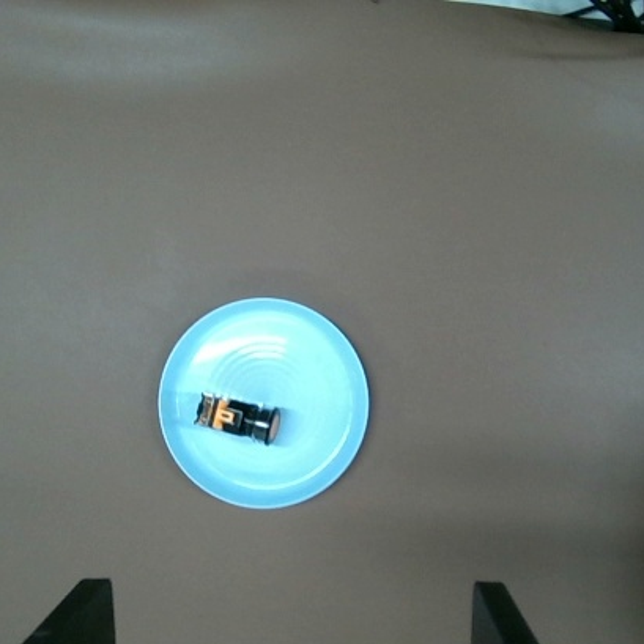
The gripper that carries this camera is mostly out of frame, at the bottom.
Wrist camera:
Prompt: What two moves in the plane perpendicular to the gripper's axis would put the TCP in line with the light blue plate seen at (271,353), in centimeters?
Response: It's 4 centimeters to the left and 6 centimeters up.

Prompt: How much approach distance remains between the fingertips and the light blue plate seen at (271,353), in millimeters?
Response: The light blue plate seen at (271,353): 392 millimeters.

